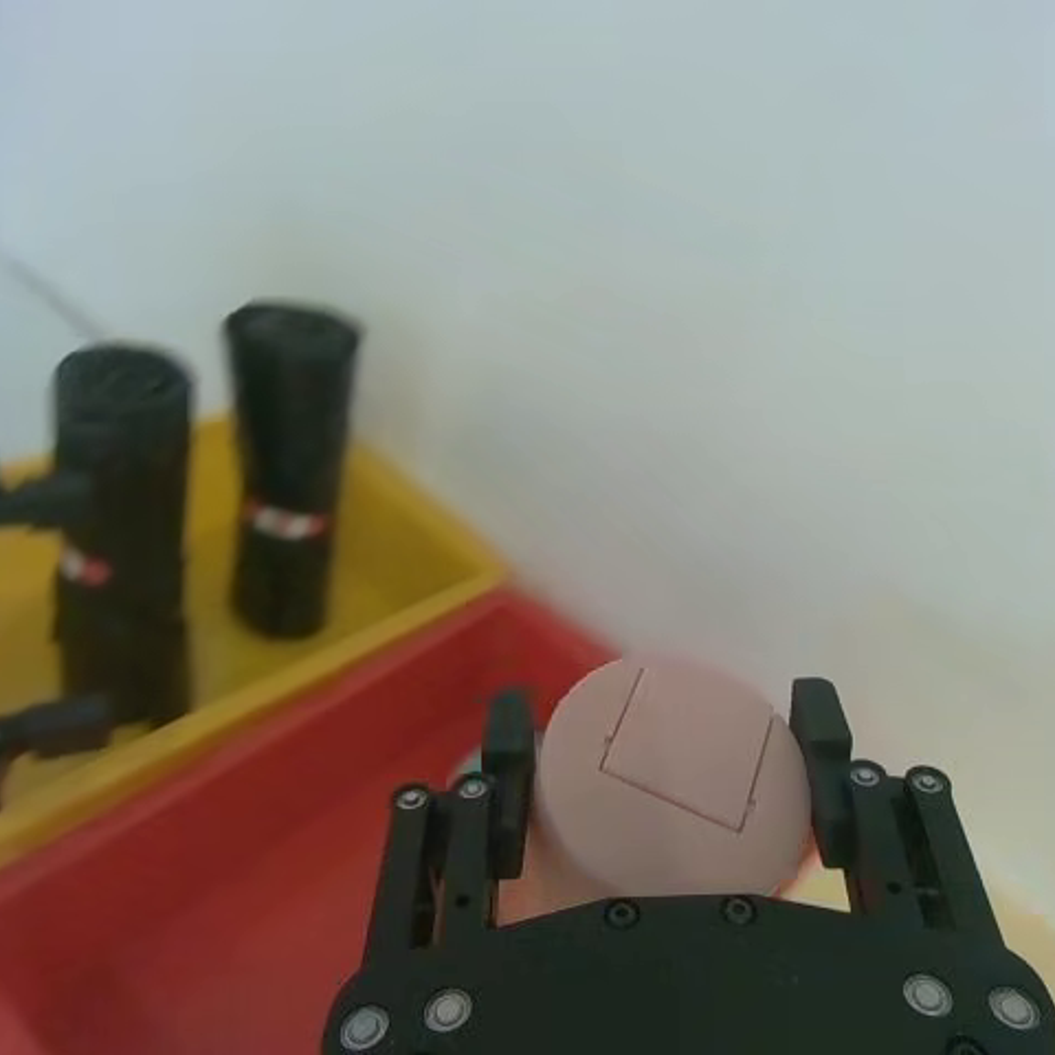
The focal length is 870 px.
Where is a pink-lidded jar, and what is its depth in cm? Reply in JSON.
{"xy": [671, 770], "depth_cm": 13.6}
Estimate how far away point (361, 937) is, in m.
0.315
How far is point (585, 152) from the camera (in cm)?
32.2
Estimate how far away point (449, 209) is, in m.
0.368
